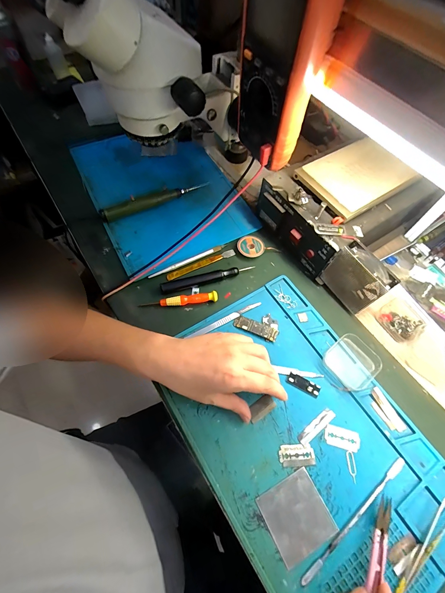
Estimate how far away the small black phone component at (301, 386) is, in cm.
35.6
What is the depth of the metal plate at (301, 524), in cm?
29.1
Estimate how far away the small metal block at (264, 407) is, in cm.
34.0
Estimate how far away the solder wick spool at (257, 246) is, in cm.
45.5
